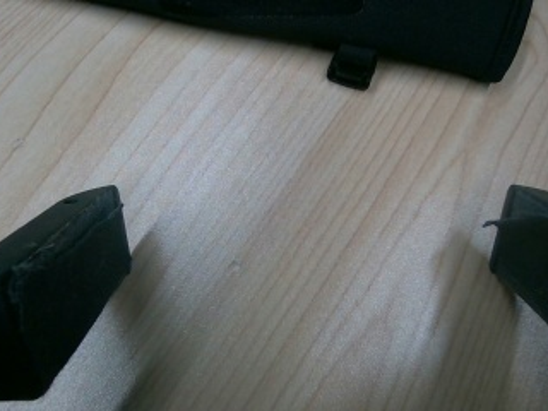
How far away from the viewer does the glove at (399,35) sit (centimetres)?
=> 11.3 centimetres.
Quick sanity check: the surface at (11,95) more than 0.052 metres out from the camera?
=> Yes.
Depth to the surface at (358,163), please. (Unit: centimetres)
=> 10.7 centimetres.
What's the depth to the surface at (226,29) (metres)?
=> 0.128 metres.
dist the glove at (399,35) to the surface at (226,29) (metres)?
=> 0.057 metres.
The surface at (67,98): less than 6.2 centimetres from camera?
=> No.
